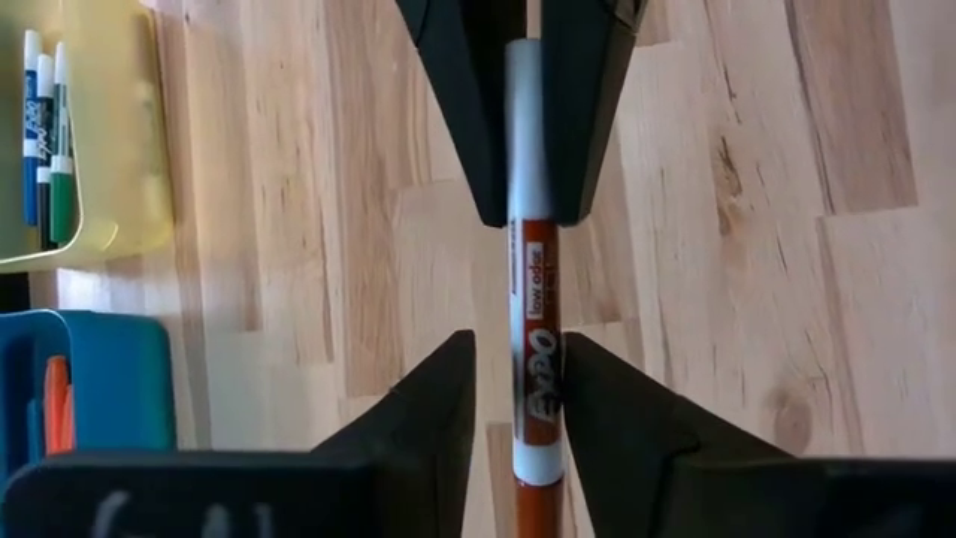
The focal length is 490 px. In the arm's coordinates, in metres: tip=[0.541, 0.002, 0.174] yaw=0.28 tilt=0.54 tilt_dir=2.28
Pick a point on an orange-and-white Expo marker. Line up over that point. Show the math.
Orange-and-white Expo marker: at (534, 323)
Where the gripper would land: (525, 358)
Gap right in the picture ≈ 0.005 m
Gap up in the picture ≈ 0.007 m
Picture right, in the arm's axes = (cos(yaw), sin(yaw)) = (cos(0.28), sin(0.28)) = (0.961, 0.276)
Picture up, in the arm's axes = (-sin(yaw), cos(yaw)) = (-0.276, 0.961)
Move = gap right × picture right + gap up × picture up = 0.005 × (0.961, 0.276) + 0.007 × (-0.276, 0.961) = (0.003, 0.008) m
New position = tip + move = (0.541, 0.002) + (0.003, 0.008) = (0.544, 0.010) m
Length of the move = √(0.003² + 0.008²) = 0.009 m
Lined up to begin with (within 0.02 m)? 0.009 < 0.02, so yes
